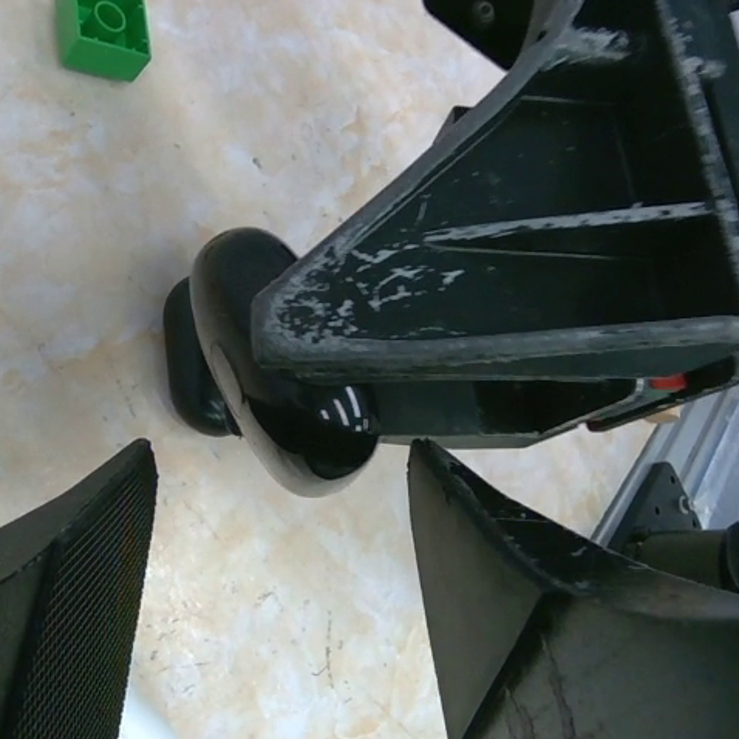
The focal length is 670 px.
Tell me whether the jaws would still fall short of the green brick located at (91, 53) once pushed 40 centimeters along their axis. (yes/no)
No.
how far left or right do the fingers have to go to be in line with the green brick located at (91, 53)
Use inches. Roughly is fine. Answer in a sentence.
Compared with the fingertips, the green brick located at (91, 53) sits off to the side by 3 inches left.
